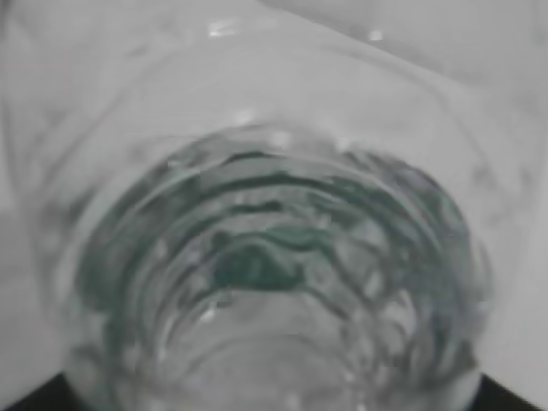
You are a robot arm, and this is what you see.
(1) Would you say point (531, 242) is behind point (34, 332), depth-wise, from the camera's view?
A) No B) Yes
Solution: B
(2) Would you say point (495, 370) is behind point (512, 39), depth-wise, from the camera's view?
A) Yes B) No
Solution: B
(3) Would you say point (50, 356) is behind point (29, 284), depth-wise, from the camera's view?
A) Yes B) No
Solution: B
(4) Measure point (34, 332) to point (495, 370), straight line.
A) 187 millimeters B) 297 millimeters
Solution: A
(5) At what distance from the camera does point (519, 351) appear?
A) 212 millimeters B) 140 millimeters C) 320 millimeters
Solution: A
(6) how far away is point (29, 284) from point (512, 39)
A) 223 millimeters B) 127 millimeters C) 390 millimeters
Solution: C
